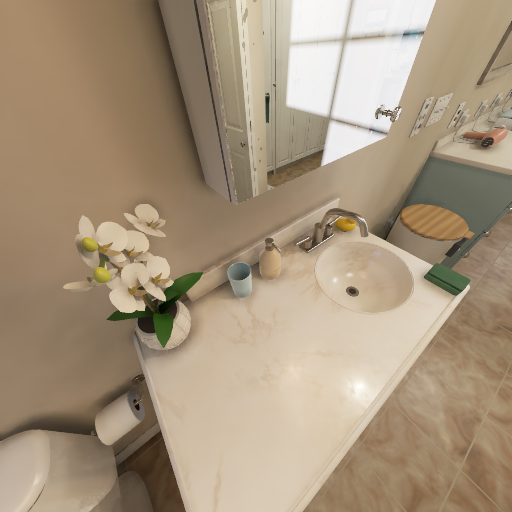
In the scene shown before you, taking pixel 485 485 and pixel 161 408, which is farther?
pixel 485 485

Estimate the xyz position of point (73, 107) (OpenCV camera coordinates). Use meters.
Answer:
(-0.263, -0.214, 0.289)

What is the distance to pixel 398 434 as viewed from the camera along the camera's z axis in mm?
1039

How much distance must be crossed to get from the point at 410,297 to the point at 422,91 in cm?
85.8

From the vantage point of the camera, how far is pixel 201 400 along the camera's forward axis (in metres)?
0.474

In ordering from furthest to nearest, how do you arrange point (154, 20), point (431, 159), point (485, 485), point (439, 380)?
point (431, 159) → point (439, 380) → point (485, 485) → point (154, 20)

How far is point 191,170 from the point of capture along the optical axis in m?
0.439

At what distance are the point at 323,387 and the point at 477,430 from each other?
1.267m

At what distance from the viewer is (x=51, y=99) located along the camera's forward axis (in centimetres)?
27.3

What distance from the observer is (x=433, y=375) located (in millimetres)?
1205

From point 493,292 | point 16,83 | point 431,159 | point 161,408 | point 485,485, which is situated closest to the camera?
point 16,83

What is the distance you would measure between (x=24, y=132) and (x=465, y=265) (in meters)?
2.599

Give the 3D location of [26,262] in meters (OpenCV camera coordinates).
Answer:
(-0.406, 0.012, 0.355)

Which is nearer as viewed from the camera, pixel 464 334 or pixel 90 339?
pixel 90 339

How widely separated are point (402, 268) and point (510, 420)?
3.911 feet

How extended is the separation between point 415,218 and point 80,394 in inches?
68.98

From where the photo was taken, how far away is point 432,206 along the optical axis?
1.292 m

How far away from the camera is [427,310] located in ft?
1.925

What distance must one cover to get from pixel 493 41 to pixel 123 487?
2676mm

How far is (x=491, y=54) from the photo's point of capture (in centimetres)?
102.6

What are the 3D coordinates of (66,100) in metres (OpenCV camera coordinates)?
(-0.266, -0.218, 0.281)

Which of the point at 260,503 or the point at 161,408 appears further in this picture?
the point at 161,408

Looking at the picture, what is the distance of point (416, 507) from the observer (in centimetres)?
87.7
